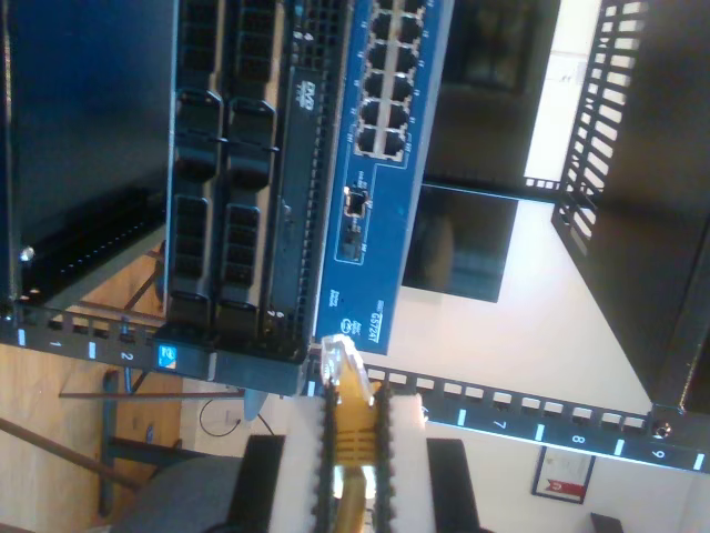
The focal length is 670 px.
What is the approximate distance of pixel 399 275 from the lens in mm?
380

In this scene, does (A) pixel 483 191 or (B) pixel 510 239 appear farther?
(B) pixel 510 239

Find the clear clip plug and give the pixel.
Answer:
(338, 360)

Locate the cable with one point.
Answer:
(354, 428)

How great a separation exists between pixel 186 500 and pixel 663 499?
9.076 feet

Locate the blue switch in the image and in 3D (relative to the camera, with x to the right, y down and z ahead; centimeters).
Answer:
(383,168), at (1.1, -5.1, 36.0)

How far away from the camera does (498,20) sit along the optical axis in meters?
1.025

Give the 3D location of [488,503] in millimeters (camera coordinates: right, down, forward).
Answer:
(618, 1184, 3351)

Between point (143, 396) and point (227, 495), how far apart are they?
112.1 centimetres

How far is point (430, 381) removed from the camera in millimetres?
393

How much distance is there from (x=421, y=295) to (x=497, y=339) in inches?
15.49

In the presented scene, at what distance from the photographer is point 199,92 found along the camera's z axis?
0.343 meters

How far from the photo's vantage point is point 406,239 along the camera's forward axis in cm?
37.5

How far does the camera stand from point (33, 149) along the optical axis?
46.0 cm

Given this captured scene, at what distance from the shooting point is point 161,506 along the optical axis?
1.153 metres

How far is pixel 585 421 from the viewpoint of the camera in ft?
1.268

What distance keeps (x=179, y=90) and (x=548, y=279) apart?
2672 millimetres

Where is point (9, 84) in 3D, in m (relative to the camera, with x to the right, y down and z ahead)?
(-0.191, -0.096, 0.367)

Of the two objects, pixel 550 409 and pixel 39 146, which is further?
pixel 39 146

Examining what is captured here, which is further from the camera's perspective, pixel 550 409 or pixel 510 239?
pixel 510 239
